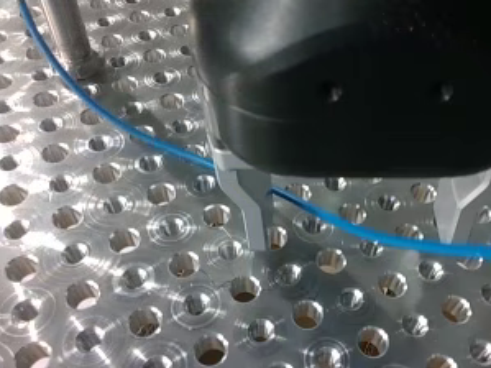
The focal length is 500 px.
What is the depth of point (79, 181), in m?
0.164
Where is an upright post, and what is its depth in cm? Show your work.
Location: (69, 32)
Edge pixels: (56, 47), (86, 34)
Apparent size = sqrt((86 - 56)^2 + (47 - 34)^2) = 33 px
True size ≈ 1.2 cm
Depth = focal length * true size / apparent size = 500 * 1.2 / 33 = 18.2 cm
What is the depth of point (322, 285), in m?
0.151
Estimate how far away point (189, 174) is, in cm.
17.0
